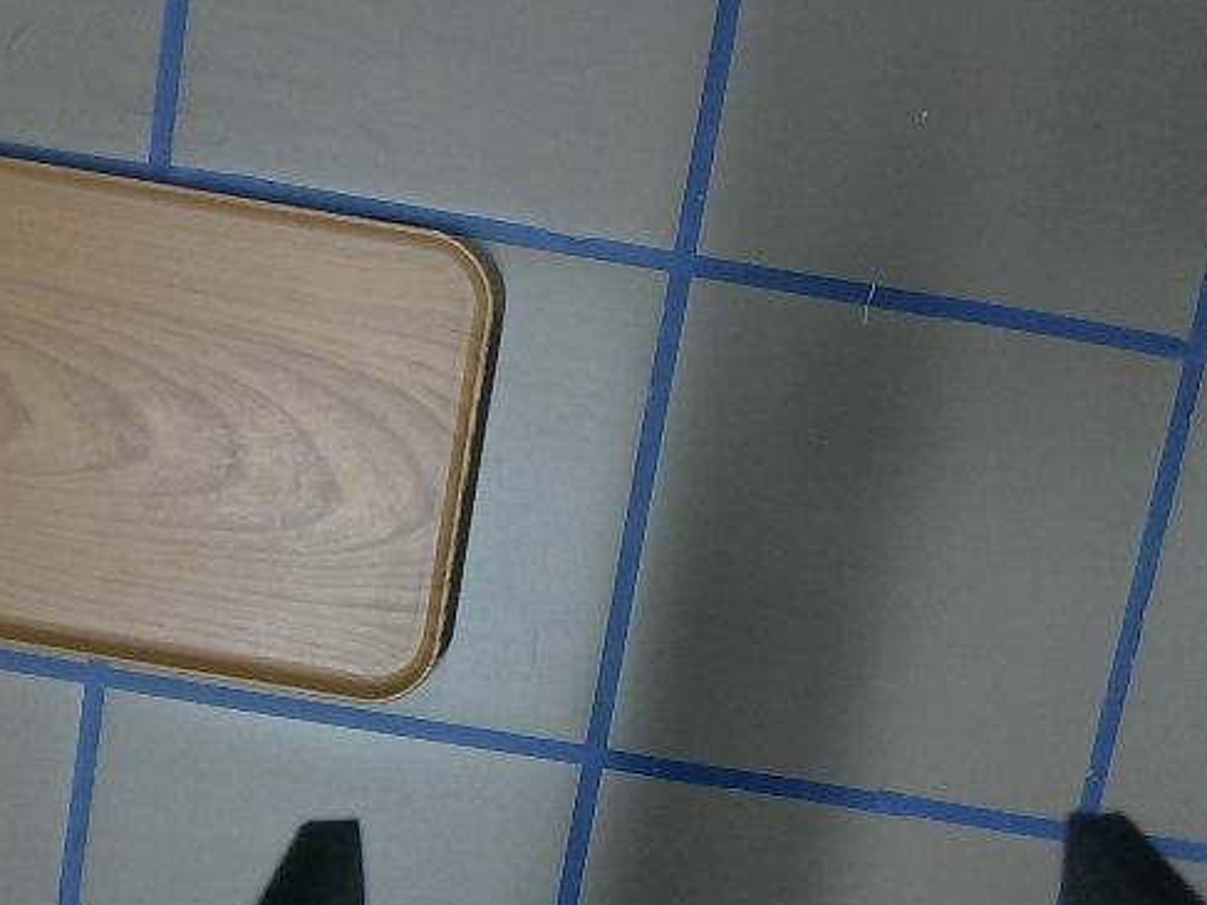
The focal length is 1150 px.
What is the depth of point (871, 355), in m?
0.532
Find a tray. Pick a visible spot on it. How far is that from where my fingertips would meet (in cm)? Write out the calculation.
Where the fingertips would meet: at (705, 842), depth ~ 16.0 cm
Tray: at (140, 420), depth ~ 53.2 cm
Forward = object depth - fingertip depth = 53.2 - 16.0 = 37.2 cm
Right of the fingertips ~ -23.5 cm
Down from the fingertips ~ -6.0 cm
Straight-line distance = sqrt(forward**2 + right**2 + down**2) = sqrt(37.2**2 + (-23.5)**2 + (-6.0)**2) = 44.4 cm
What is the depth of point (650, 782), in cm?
55.6
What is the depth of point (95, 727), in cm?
55.2
